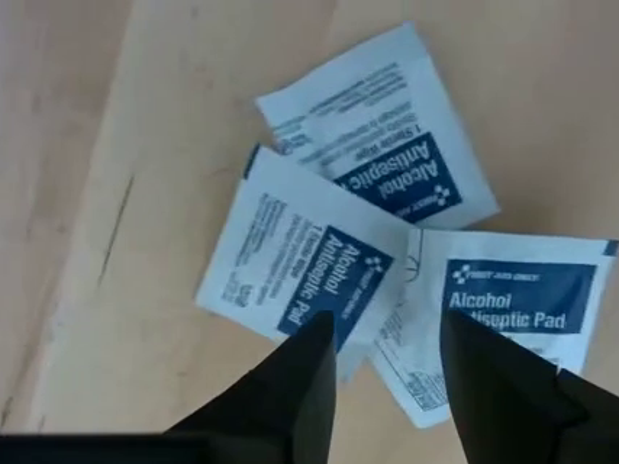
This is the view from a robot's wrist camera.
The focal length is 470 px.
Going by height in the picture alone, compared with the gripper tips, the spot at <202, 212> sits higher.
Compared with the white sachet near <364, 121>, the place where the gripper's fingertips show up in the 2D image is lower.
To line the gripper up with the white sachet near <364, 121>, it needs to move 0.008 m to the left.
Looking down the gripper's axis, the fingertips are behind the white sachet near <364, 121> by 0.020 m.
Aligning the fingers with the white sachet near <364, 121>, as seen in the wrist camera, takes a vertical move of 0.046 m up.
